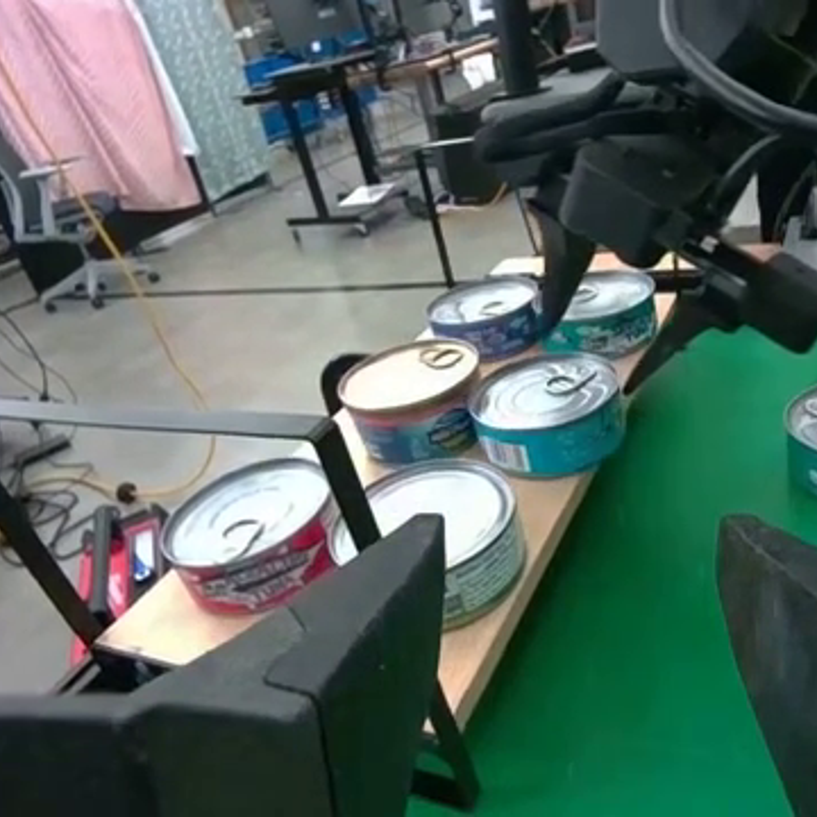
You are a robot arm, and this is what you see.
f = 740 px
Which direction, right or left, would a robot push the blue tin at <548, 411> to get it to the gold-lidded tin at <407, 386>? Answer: left
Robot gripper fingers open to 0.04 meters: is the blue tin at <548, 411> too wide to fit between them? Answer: yes
